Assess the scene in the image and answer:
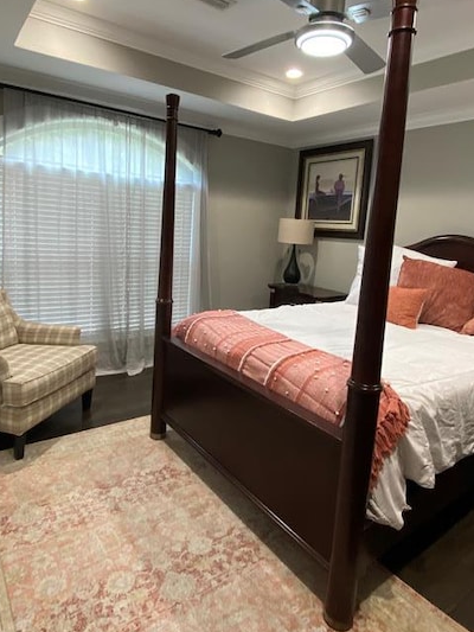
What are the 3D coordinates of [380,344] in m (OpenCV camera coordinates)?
(0.48, 0.09, 1.44)

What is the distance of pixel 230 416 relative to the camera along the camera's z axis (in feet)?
7.14

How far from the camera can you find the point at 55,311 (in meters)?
3.59

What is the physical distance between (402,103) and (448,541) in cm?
201

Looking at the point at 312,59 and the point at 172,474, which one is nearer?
the point at 172,474

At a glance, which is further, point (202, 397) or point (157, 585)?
point (202, 397)

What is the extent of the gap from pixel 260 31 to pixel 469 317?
95.7 inches

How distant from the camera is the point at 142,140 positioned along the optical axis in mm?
3666

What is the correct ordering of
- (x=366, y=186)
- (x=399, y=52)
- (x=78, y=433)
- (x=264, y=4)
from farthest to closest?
(x=366, y=186) > (x=78, y=433) > (x=264, y=4) > (x=399, y=52)

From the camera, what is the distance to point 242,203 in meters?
4.59

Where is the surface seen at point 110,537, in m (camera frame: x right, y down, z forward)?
(-0.58, 1.01, 1.99)

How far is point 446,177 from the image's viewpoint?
11.7 ft

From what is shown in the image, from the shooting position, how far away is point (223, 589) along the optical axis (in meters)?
1.77

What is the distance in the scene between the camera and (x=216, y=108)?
365 centimetres

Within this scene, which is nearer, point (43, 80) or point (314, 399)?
point (314, 399)

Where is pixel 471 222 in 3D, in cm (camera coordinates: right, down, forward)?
(188, -77, 343)

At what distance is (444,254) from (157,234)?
2523 mm

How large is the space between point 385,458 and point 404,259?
216cm

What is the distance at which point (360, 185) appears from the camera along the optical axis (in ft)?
13.9

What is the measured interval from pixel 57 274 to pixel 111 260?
481 millimetres

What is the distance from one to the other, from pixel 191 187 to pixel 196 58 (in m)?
1.21

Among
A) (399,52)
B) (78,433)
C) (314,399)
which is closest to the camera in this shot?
(399,52)

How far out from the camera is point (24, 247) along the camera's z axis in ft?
10.9
